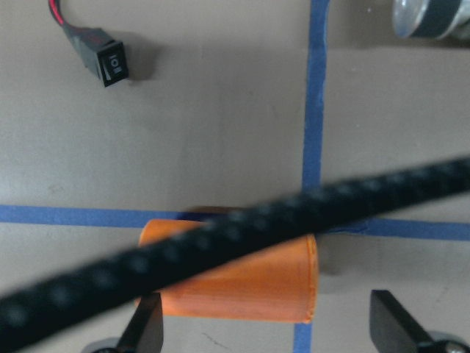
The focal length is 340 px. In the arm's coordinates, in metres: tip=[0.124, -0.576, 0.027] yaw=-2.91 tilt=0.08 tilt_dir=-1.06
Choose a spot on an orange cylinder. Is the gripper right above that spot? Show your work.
Orange cylinder: at (242, 283)
Going straight down, the gripper lands at: (263, 300)
Error right in the image ≈ -0.010 m
Error up in the image ≈ 0.010 m
Image right, in the arm's axes = (cos(yaw), sin(yaw)) = (cos(-2.91), sin(-2.91)) = (-0.973, -0.230)
Image up, in the arm's axes = (-sin(yaw), cos(yaw)) = (0.230, -0.973)
Move = error right × image right + error up × image up = -0.010 × (-0.973, -0.230) + 0.010 × (0.230, -0.973) = (0.012, -0.007) m
Goal = tip + move = (0.124, -0.576) + (0.012, -0.007) = (0.136, -0.583) m
Distance to move = √(0.012² + (-0.007)²) = 0.014 m
Lined up (within 0.02 m)? 0.014 < 0.02, so yes
